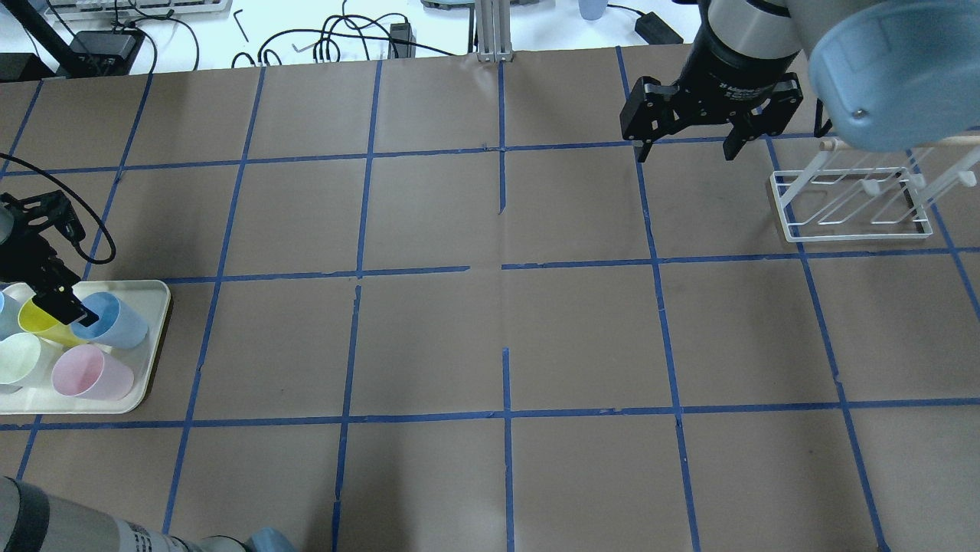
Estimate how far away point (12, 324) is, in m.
0.812
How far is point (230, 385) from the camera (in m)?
0.828
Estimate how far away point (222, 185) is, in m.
0.987
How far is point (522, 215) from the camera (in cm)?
91.8
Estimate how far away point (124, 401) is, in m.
0.821
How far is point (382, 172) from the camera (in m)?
0.981
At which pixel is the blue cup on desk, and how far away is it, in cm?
(589, 9), 119.5 cm
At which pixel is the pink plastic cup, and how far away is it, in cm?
(85, 371), 80.5 cm
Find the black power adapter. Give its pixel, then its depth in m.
(649, 26), 1.170 m
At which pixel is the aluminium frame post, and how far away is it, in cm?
(494, 37), 101.0 cm
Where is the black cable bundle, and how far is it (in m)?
(331, 33), 1.187 m
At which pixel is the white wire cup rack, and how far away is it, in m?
(860, 201), 0.880 m
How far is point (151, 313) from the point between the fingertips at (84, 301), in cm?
9.3
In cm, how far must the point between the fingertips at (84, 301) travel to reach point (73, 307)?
9.7
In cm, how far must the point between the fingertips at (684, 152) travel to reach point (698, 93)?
12.7
